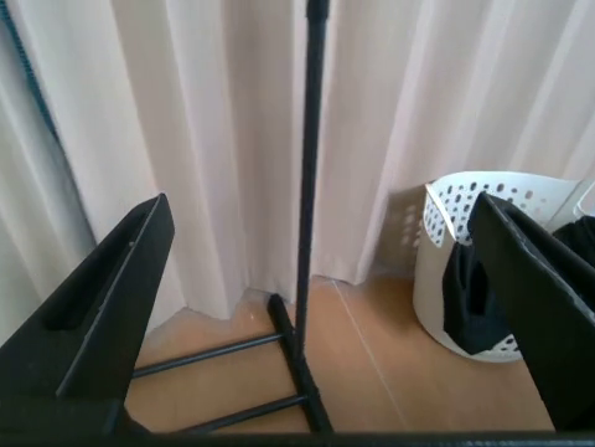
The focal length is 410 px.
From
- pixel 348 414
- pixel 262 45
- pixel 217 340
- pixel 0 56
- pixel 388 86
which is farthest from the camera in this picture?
pixel 217 340

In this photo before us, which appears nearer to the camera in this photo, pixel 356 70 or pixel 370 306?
pixel 356 70

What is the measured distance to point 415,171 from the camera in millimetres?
968

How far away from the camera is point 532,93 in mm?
885

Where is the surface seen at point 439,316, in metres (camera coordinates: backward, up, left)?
(-0.919, -0.207, -0.320)

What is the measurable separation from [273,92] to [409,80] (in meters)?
0.263

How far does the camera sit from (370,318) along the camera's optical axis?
3.468ft

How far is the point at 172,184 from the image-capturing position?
75.8cm

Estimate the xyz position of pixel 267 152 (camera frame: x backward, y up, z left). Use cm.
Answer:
(-78.4, 13.8, 5.7)

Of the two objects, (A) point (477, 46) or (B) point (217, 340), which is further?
(B) point (217, 340)

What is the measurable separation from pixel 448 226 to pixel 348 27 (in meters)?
0.401

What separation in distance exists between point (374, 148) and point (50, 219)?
61.8 cm

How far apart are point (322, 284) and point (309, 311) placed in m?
0.100

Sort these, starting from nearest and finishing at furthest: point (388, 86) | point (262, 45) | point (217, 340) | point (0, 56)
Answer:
point (0, 56)
point (262, 45)
point (388, 86)
point (217, 340)

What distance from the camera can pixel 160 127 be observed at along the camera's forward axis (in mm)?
682

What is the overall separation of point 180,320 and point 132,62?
24.76 inches

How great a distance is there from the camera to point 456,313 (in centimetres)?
75.7

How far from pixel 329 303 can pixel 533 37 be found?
749 millimetres

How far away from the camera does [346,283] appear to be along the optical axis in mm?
1145

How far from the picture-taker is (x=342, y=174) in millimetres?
909

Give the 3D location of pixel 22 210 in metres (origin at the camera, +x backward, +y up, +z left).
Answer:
(-0.712, 0.023, 0.484)

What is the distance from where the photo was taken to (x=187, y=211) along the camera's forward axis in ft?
2.577

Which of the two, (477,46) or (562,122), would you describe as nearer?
(477,46)
